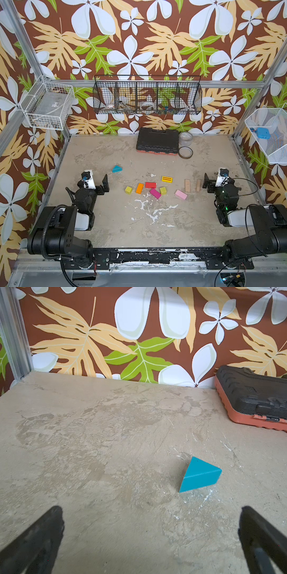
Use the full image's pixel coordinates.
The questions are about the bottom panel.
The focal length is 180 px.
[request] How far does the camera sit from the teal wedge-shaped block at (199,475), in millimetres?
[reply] 227 mm
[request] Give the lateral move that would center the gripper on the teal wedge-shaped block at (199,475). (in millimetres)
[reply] Right 63 mm
